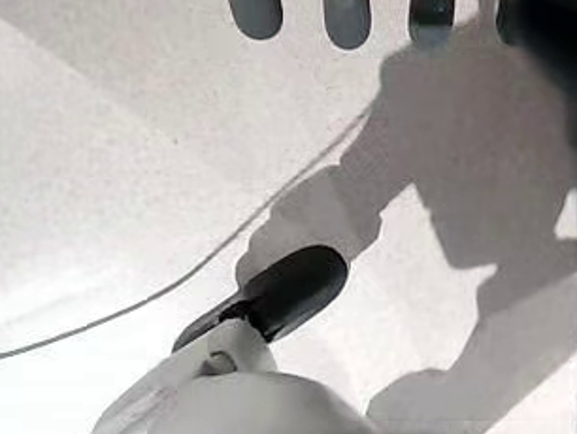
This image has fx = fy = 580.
**Depth estimate for the surface at <515, 251>, please. In centimeters, please.**
roughly 67.6 cm

**Tell me how far it is between the surface at <29, 242> and the surface at <513, 255>. In centimeters, please.**
roughly 53.7 cm

**From where this photo was taken, how far away is the surface at <91, 319>? In centimeters, please.**
roughly 64.7 cm

**The surface at <193, 276> is how far from the camera? In centimeters, please.**
roughly 66.0 cm

**Length of the straight line joining the surface at <515, 251> and the surface at <95, 250>? In centimeters, please.**
roughly 47.8 cm

